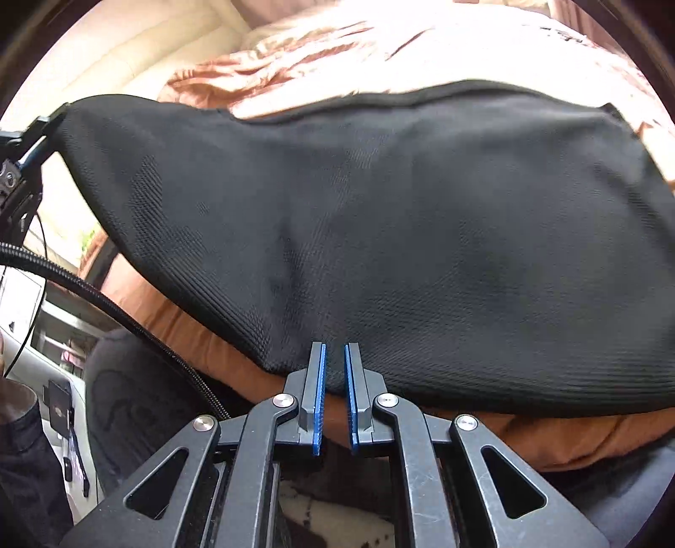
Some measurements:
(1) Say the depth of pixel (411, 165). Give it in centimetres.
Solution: 17.2 centimetres
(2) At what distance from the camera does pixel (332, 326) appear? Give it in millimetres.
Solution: 134 millimetres
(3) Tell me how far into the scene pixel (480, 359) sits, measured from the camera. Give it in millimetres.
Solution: 107 millimetres
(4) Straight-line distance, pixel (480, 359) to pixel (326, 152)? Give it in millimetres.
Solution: 175 millimetres
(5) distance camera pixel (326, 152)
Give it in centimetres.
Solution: 18.8 centimetres
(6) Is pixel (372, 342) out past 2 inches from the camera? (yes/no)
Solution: yes
